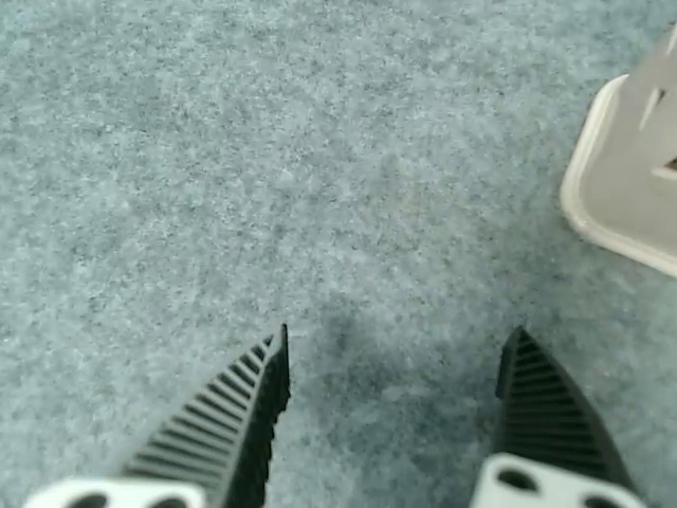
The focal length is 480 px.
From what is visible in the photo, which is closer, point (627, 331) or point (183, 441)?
point (183, 441)

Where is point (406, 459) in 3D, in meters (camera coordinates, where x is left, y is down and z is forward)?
(-0.020, 0.055, 0.127)

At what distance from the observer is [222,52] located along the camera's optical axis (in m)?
0.158

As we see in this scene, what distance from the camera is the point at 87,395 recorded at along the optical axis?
128 millimetres

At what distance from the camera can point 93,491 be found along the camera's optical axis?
69mm

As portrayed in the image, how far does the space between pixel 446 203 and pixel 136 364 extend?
9.9 centimetres

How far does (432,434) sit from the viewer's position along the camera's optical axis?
0.129 m

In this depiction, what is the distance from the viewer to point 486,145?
151 mm

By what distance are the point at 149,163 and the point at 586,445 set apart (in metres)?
0.132

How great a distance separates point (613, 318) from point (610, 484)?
0.084 m

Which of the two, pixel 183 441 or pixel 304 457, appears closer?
pixel 183 441

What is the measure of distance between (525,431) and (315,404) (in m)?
0.062

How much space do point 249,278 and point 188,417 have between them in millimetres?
54

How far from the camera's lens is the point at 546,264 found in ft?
0.463

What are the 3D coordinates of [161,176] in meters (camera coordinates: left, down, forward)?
(0.051, -0.022, 0.147)

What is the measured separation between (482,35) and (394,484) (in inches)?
5.52

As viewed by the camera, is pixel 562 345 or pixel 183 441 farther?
pixel 562 345

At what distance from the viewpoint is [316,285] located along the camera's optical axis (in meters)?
0.138

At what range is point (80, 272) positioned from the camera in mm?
138

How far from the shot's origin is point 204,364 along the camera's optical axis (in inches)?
5.18

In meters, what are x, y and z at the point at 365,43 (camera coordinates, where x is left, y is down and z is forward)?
(-0.012, -0.068, 0.159)
